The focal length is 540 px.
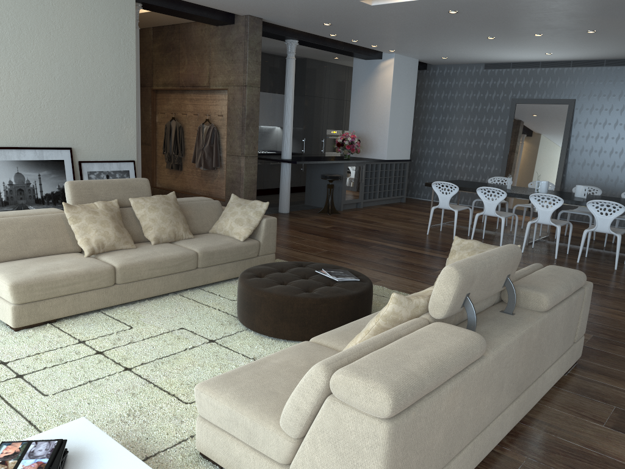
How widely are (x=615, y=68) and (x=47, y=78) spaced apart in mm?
9262

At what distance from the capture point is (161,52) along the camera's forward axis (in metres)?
8.98

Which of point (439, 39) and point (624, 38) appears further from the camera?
point (439, 39)

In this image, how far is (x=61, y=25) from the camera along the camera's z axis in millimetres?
5704

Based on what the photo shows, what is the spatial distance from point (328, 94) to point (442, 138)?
2848mm

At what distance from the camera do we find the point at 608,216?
21.7 ft

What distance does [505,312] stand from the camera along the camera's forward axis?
9.49ft

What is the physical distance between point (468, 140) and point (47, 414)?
34.5 feet

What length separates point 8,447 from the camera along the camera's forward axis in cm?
203

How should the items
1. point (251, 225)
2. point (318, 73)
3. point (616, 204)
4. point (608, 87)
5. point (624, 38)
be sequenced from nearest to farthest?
point (251, 225) → point (616, 204) → point (624, 38) → point (608, 87) → point (318, 73)

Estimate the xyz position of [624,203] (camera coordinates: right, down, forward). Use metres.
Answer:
(4.18, -0.41, 7.24)

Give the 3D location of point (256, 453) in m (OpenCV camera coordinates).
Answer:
(-0.23, 0.88, 2.18)

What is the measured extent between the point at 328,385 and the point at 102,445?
1020 mm

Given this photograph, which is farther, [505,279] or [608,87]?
[608,87]

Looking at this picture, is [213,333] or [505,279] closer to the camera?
[505,279]

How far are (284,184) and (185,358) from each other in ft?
20.3

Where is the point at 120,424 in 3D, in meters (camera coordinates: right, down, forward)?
(-0.95, 0.93, 2.67)

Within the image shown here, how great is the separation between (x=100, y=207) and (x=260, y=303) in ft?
5.89

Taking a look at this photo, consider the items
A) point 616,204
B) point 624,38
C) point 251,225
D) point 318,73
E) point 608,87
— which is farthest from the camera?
point 318,73

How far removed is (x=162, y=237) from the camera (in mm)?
4916

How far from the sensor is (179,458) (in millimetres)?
2423

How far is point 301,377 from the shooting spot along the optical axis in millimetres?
2461

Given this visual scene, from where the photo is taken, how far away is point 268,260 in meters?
5.50
